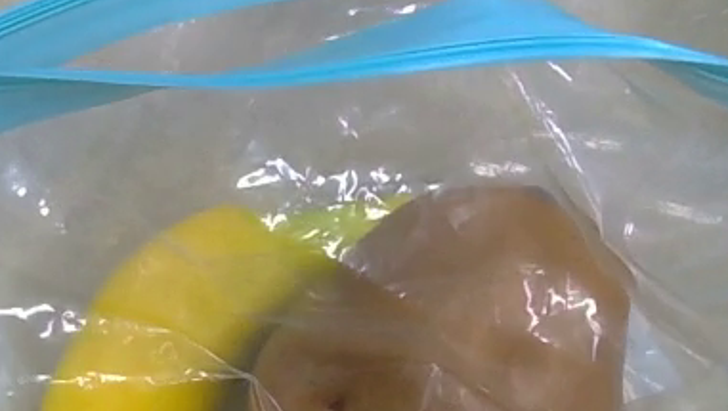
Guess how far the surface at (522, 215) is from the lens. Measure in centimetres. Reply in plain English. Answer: The camera is 14.6 cm from the surface at (522, 215).
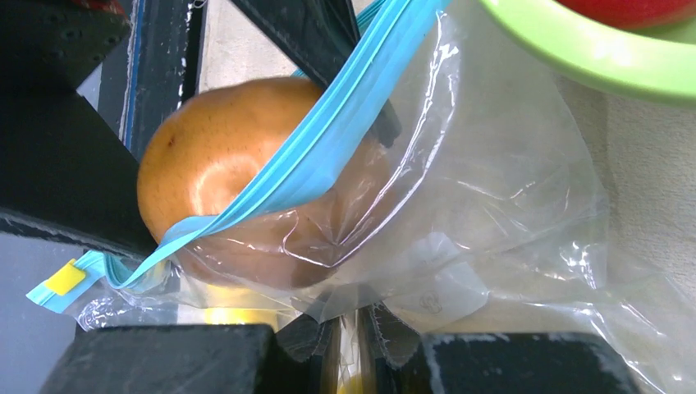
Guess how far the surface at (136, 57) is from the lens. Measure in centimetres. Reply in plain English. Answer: The camera is 28.5 cm from the surface at (136, 57).
